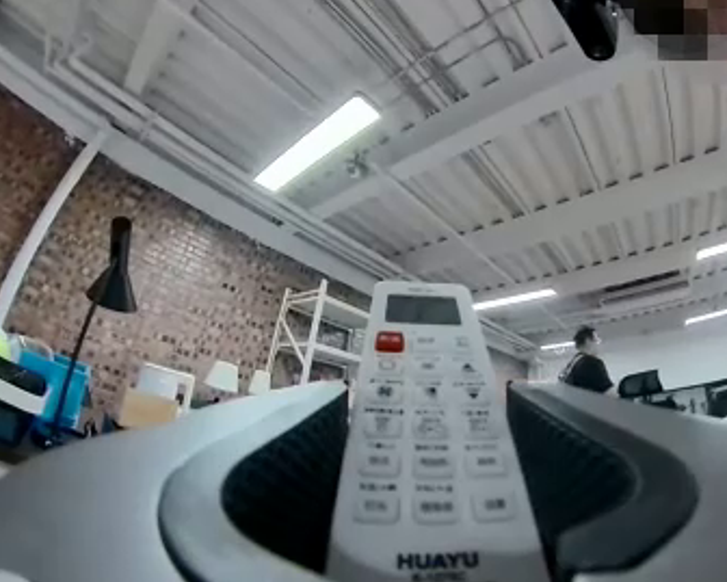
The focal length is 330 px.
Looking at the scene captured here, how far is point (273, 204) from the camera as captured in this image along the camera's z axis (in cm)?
303.1

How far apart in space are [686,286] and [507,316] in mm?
2864

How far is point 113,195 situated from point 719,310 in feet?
24.99

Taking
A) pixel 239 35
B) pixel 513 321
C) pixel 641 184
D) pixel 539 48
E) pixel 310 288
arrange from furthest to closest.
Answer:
pixel 513 321 > pixel 310 288 > pixel 641 184 > pixel 239 35 > pixel 539 48

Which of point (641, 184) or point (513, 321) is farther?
point (513, 321)

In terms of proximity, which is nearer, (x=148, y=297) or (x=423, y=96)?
(x=423, y=96)

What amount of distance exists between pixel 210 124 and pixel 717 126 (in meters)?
4.43

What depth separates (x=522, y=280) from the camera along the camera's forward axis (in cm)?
457.0

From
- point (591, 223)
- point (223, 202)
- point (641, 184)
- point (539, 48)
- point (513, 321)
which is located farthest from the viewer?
point (513, 321)

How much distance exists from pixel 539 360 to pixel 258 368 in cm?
480.5

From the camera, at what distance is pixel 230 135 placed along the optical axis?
2.76 meters

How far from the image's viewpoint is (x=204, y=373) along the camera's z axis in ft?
9.10

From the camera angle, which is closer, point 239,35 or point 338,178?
point 239,35

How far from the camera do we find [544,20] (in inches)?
51.80

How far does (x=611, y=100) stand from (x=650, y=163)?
0.89 meters

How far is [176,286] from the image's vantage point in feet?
8.87

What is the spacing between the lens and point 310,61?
1932 millimetres

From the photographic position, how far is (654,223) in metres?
2.76

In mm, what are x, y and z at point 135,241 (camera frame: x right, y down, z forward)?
(-1896, -337, 2495)

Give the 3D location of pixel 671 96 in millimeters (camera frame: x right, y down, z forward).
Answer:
(2181, -1308, 1432)

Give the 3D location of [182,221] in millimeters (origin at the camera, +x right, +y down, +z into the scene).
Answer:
(-1639, -566, 2792)

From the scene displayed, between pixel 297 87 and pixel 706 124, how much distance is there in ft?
10.86

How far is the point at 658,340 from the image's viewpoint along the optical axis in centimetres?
405.4
